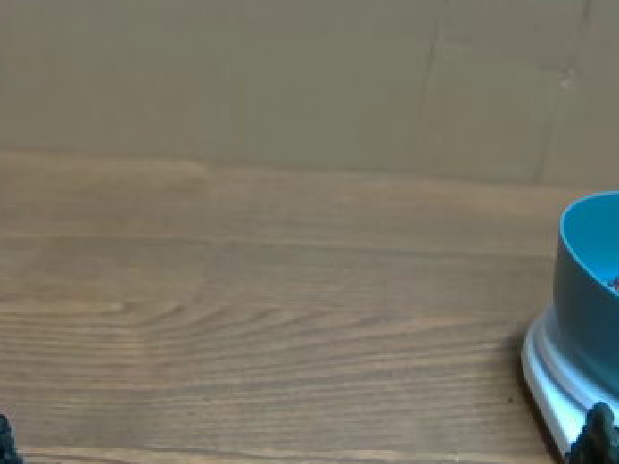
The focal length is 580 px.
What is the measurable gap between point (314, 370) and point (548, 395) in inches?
5.25

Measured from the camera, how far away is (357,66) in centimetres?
58.1

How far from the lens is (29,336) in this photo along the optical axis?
352 millimetres

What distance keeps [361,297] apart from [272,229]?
11.5cm

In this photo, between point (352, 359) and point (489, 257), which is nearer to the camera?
point (352, 359)

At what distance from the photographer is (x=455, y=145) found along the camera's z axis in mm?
626

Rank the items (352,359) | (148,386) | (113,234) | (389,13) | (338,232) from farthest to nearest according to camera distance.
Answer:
(389,13), (338,232), (113,234), (352,359), (148,386)

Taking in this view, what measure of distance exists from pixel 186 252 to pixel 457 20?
1.129 ft

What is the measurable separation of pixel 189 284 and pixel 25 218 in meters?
0.168

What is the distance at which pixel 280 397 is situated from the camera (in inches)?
12.95

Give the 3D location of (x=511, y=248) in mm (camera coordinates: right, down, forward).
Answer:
(176, 15, 507)

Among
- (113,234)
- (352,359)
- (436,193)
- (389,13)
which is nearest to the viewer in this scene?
(352,359)

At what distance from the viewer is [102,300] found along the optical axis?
39.0 centimetres

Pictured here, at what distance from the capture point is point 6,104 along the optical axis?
0.578 m

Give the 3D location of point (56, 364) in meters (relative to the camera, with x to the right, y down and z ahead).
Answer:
(-0.147, 0.077, 0.333)

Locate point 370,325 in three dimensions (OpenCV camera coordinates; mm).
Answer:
(41, 64, 394)

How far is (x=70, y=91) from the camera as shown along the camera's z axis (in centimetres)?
57.5

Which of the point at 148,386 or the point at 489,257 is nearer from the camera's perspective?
the point at 148,386

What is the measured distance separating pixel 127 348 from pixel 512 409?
23.3 cm

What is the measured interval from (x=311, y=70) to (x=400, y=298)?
0.879 ft

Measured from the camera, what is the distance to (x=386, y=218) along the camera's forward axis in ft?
1.759

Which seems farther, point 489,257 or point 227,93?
point 227,93

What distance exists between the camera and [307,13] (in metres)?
0.554
